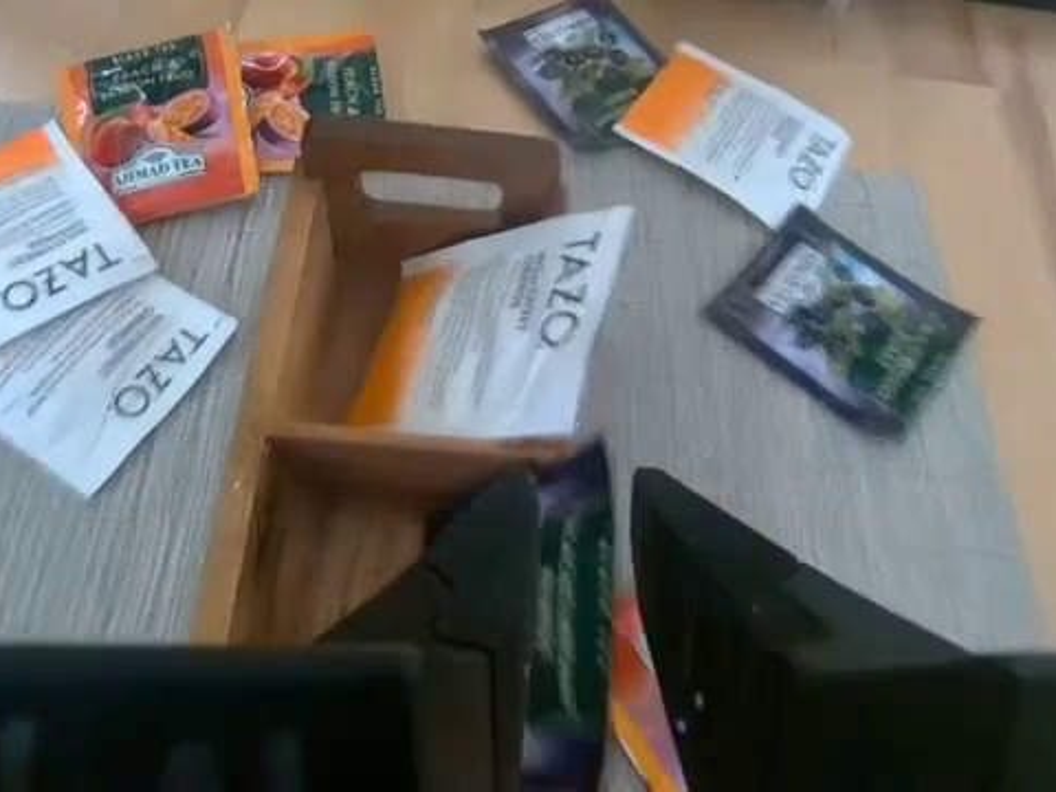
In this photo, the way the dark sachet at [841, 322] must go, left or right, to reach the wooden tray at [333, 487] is left.
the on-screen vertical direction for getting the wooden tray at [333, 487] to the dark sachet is up
